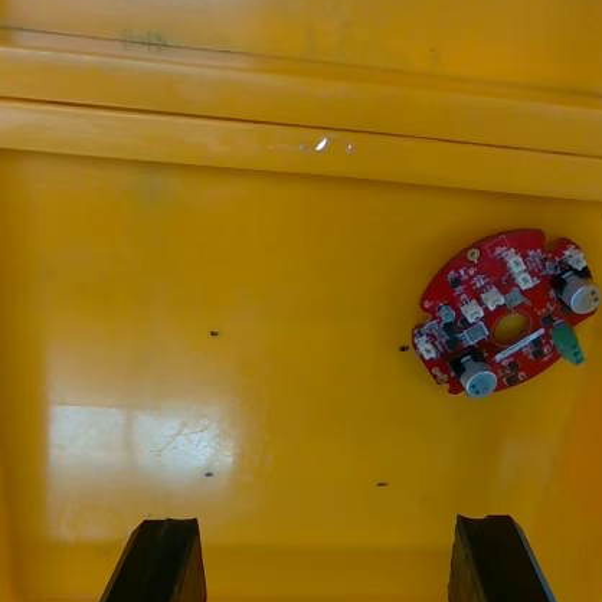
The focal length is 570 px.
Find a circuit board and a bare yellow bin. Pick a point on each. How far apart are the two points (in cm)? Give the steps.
Circuit board: pixel (468, 308), depth: about 26.3 cm
Bare yellow bin: pixel (234, 136), depth: about 18.1 cm
Gap across the image: about 11.3 cm
Depth gap = 26.3 - 18.1 = 8.2 cm
Distance = sqrt(gap across the image^2 + depth gap^2) = sqrt(11.3^2 + 8.2^2) = 14.0 cm
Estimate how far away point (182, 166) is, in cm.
24.6
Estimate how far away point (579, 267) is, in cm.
26.0
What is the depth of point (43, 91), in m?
0.17
